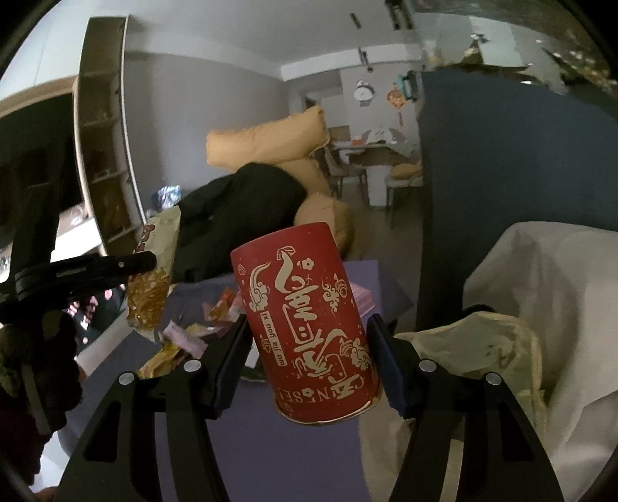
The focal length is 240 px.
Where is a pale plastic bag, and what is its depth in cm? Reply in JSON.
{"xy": [494, 343], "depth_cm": 24.4}
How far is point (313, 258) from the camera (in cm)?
9.5
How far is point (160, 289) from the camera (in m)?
0.198
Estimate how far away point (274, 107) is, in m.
3.589
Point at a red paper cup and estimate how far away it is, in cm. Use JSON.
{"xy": [305, 316], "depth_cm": 9.1}
